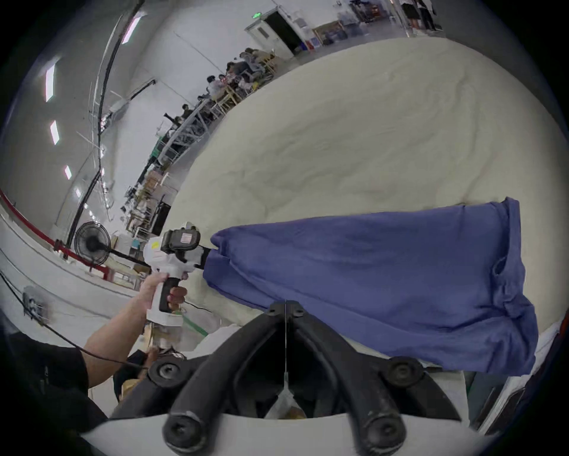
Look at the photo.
The surface at (276, 272) and the surface at (202, 236): distance? (in cm) Leave out the unit.
=> 31.3
From the camera's viewpoint, is the surface at (276, 272) closer in than the surface at (234, 100)? Return a boolean.
=> True
Find the real distance, not the image one, between the surface at (313, 175) and the surface at (135, 215). (in cm) Leave out the unit.
=> 623.0
depth check: the surface at (313, 175) vs the surface at (342, 316), which is farther
=> surface at (313, 175)
What's the camera's distance to the surface at (202, 236)? (in cm) Leave out the unit.
=> 47.0
How far does the surface at (135, 215) lie from the point of view of this shot? (in cm) Leave out the unit.
=> 410.7
